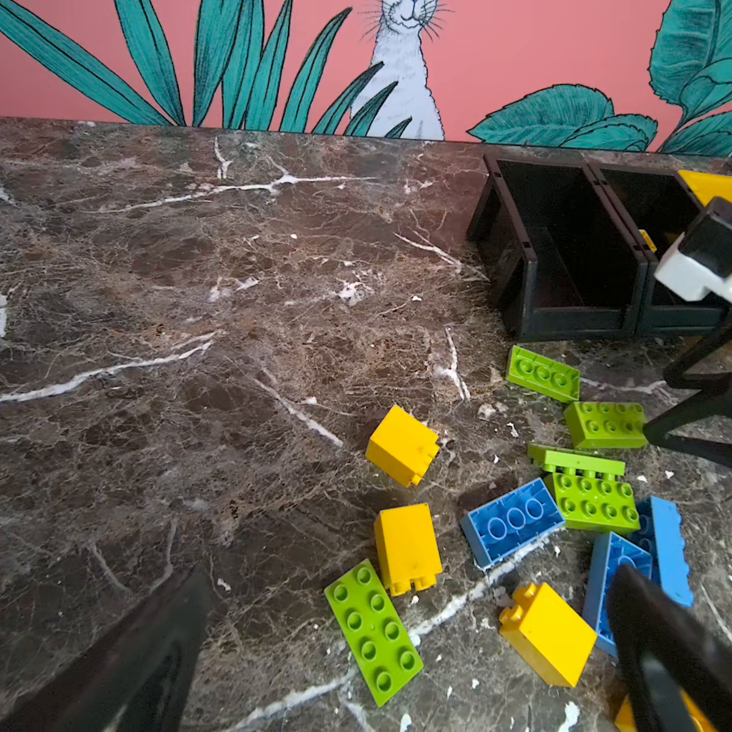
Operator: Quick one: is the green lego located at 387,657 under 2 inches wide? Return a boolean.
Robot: true
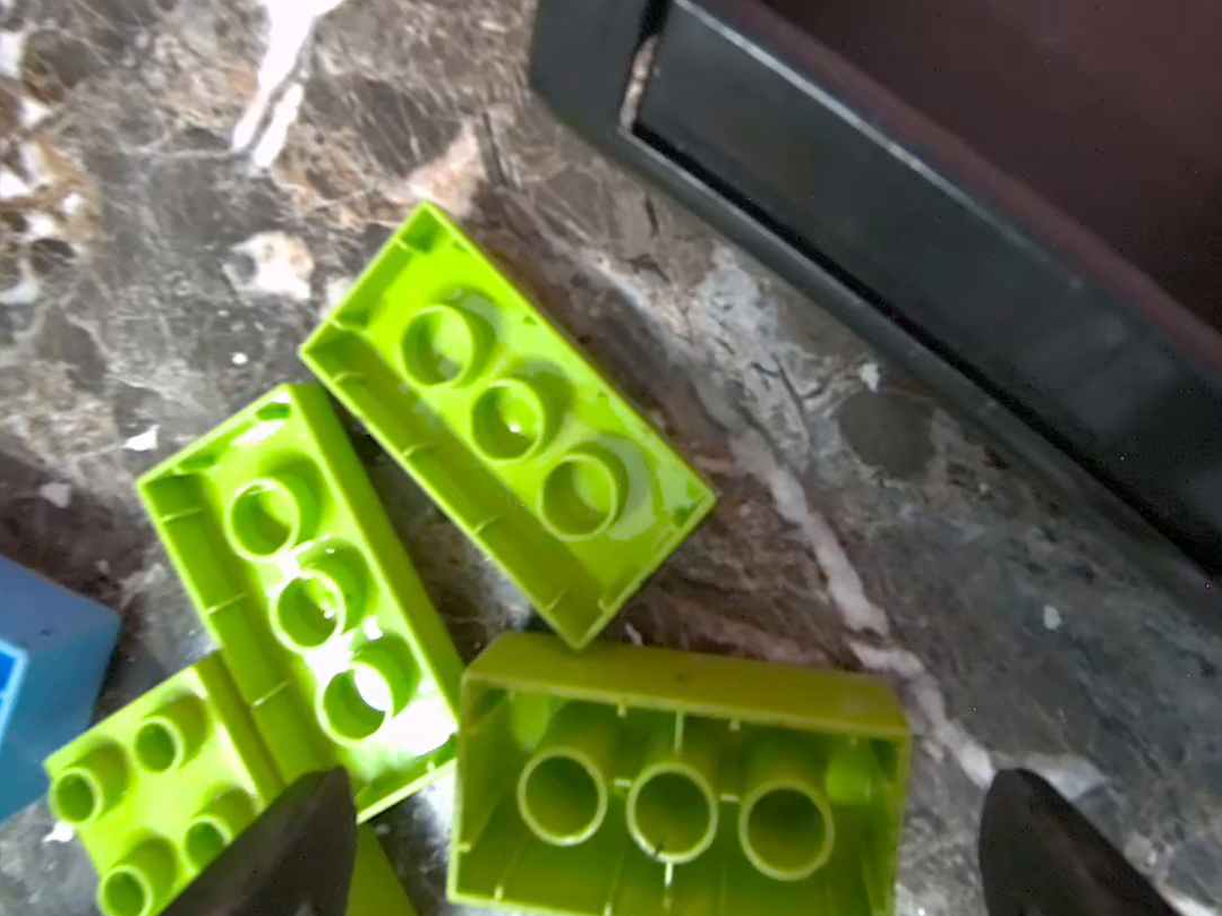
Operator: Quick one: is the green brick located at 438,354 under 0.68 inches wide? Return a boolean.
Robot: false
